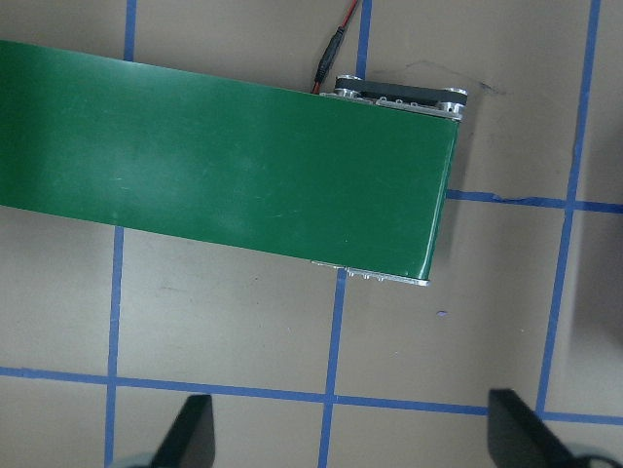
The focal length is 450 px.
sensor-to-point at (507, 97) distance (m)	0.477
measured depth of the point at (15, 281) (m)	0.495
straight-line distance the point at (239, 341) to the point at (507, 97) (m)	0.393
